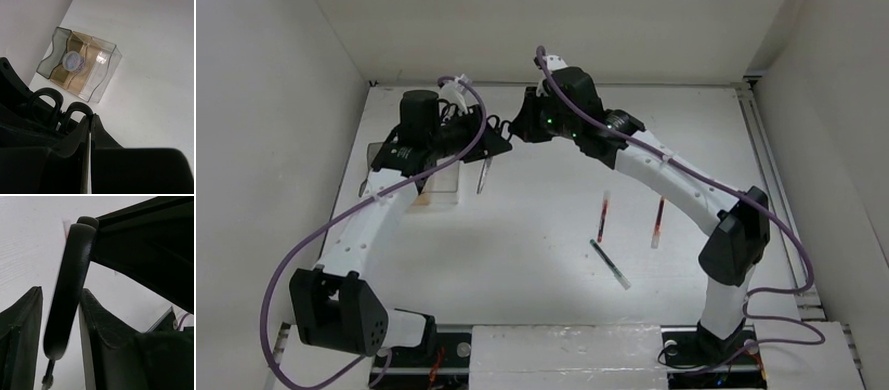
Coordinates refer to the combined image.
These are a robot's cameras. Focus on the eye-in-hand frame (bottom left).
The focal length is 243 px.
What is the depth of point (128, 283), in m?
0.59
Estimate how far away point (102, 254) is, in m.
0.12
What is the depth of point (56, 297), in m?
0.11
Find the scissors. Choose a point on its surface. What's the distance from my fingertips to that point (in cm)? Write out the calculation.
Where the fingertips would meet: at (59, 291), depth ≈ 14.9 cm
Scissors: at (66, 293), depth ≈ 10.8 cm
Ahead = object depth - fingertip depth = 10.8 - 14.9 = -4.1 cm
Right of the fingertips ≈ 0.5 cm
Down from the fingertips ≈ -0.4 cm
Straight-line distance = sqrt(ahead^2 + right^2 + down^2) = sqrt((-4.1)^2 + 0.5^2 + (-0.4)^2) = 4.1 cm
